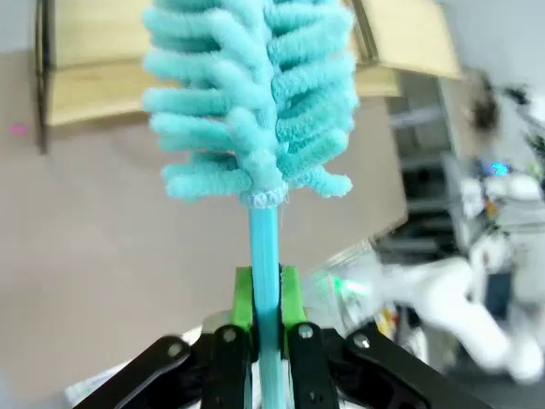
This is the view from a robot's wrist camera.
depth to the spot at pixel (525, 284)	2.44 m
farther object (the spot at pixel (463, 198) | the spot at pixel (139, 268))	the spot at pixel (463, 198)
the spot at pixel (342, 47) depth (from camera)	0.10 m
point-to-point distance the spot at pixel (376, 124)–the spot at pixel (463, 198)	1.09 m
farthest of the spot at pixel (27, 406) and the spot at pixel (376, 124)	the spot at pixel (376, 124)
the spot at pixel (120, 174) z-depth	0.57 m
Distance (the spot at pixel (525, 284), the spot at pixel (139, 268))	3.22 m
